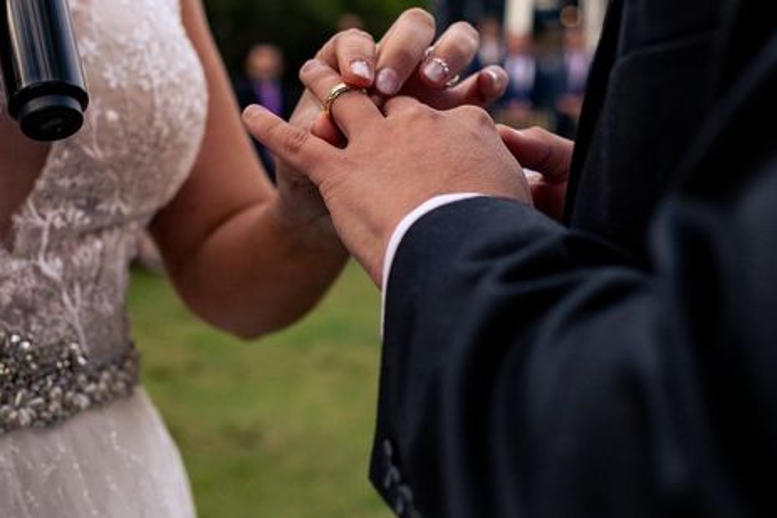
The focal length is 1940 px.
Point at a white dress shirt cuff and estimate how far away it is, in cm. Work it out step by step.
Location: (406, 227)
Opposite edges: (380, 326), (462, 191)
Span in the image = √((462 - 380)² + (326 - 191)²) = 158 px
Actual span ≈ 7.9 cm
Depth = focal length × actual span / span in the image = 1940 × 7.9 / 158 = 97.0 cm
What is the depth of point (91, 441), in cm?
142.7
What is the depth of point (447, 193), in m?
0.992
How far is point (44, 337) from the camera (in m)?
1.403
